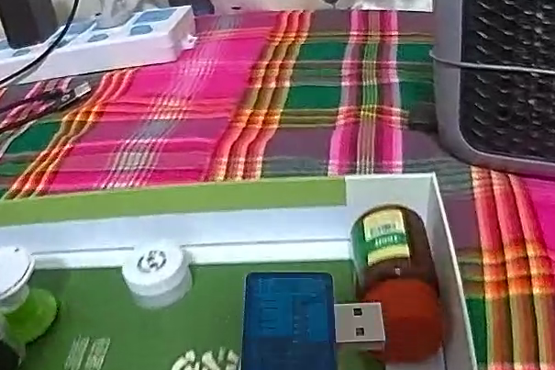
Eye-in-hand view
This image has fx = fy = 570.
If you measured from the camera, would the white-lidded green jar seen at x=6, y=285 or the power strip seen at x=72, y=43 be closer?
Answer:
the white-lidded green jar
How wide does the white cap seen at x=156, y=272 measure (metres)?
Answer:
roughly 0.027 metres
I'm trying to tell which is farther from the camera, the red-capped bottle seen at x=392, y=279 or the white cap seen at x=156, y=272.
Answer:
the white cap
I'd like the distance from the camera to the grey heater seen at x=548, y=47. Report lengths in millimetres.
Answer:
roughly 222 millimetres
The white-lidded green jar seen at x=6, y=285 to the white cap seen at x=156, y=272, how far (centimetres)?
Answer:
roughly 6.3 centimetres
